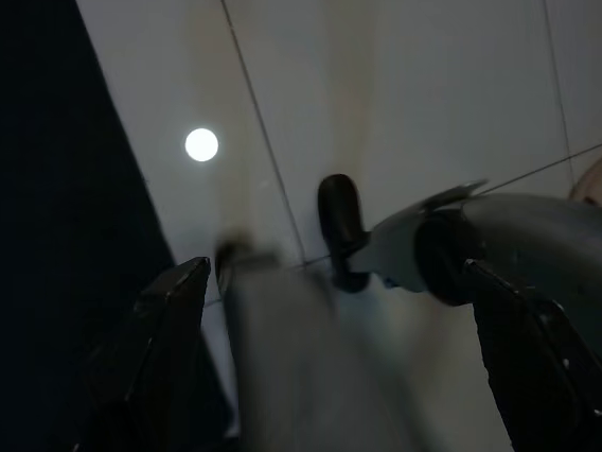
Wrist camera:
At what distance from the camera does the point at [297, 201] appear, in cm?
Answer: Approx. 65.5 cm.
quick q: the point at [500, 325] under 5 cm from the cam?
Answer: No.
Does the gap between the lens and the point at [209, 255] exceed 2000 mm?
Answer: No.
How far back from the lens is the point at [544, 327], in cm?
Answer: Approx. 7.8 cm.
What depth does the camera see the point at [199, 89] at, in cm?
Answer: Approx. 60.4 cm.
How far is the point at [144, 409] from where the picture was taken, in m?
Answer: Approx. 0.072 m.
